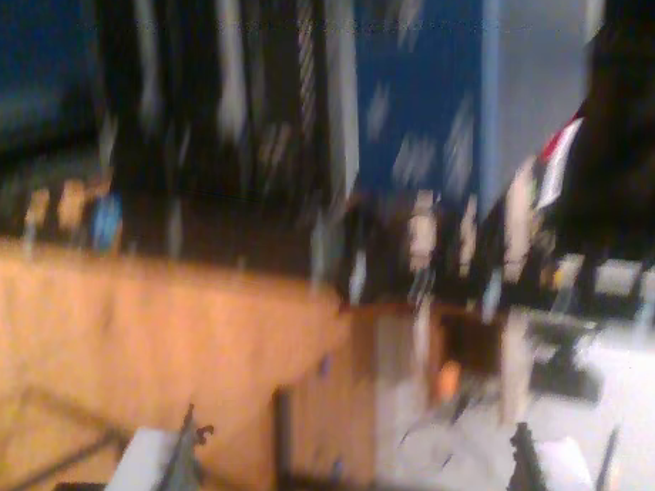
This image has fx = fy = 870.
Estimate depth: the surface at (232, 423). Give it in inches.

~67.1 in

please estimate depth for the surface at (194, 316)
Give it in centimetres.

~152.9 cm

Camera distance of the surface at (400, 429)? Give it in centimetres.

~245.4 cm

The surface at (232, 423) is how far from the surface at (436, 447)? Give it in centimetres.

~85.2 cm

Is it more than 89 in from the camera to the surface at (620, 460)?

yep

